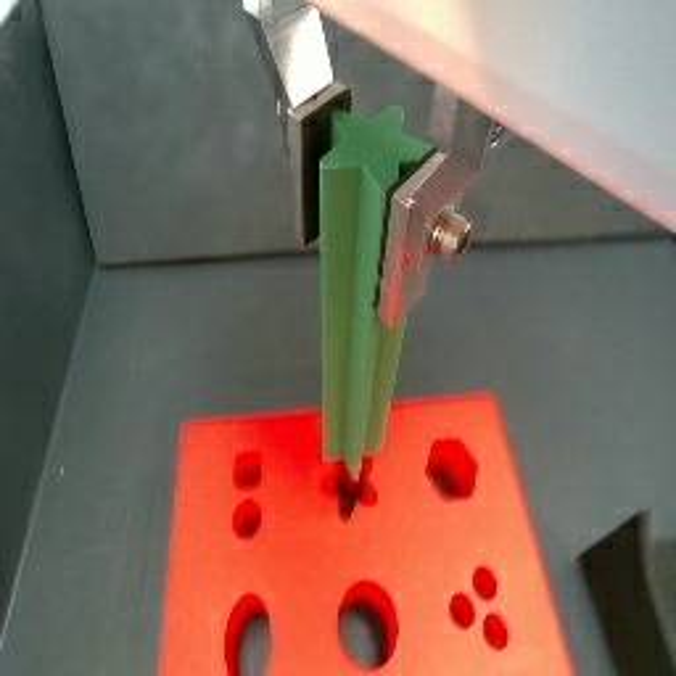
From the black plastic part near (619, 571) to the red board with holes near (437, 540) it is 12.0 centimetres.
